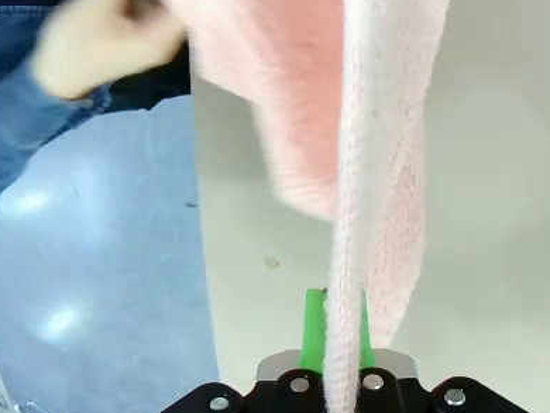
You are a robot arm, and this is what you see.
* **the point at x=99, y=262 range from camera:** 223cm
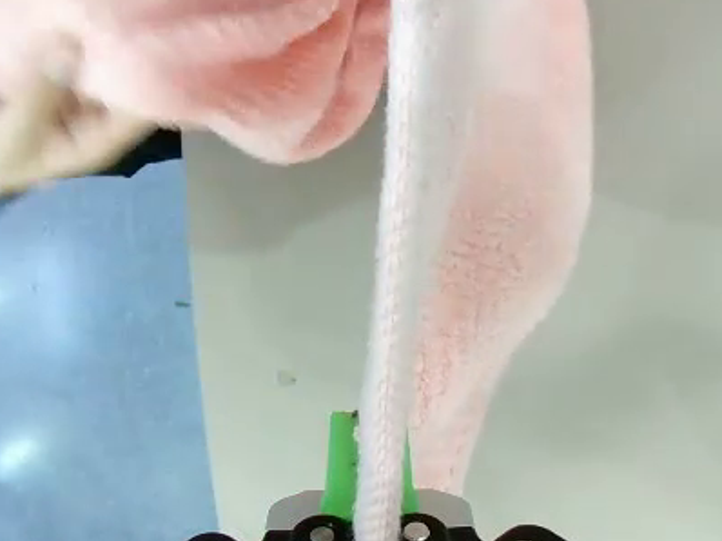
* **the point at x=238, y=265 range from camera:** 60cm
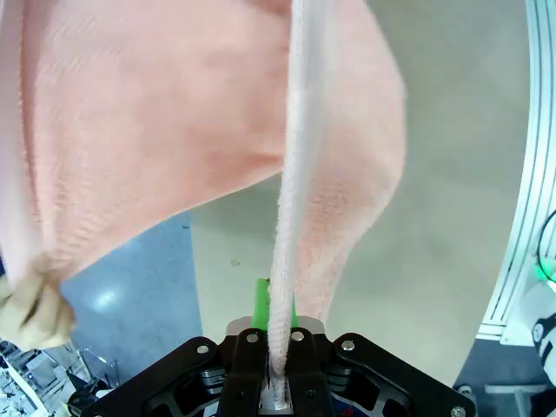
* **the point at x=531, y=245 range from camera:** 52cm
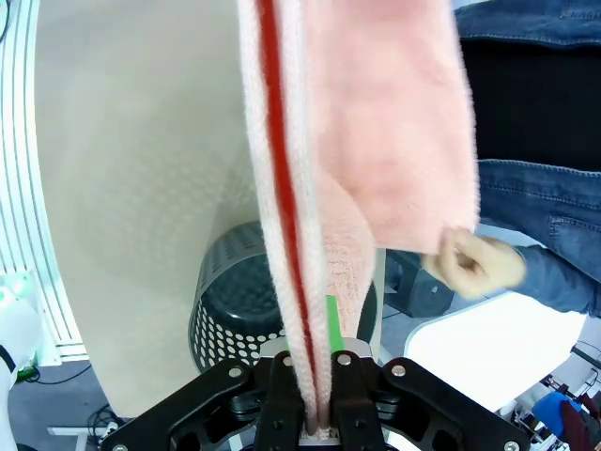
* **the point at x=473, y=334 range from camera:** 85cm
